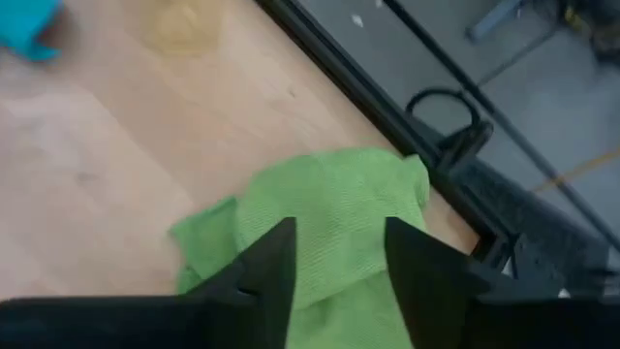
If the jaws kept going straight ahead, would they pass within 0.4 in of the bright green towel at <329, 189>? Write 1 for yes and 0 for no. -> 0
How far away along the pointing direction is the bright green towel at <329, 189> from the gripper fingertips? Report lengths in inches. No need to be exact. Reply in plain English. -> That'd be 3 in.
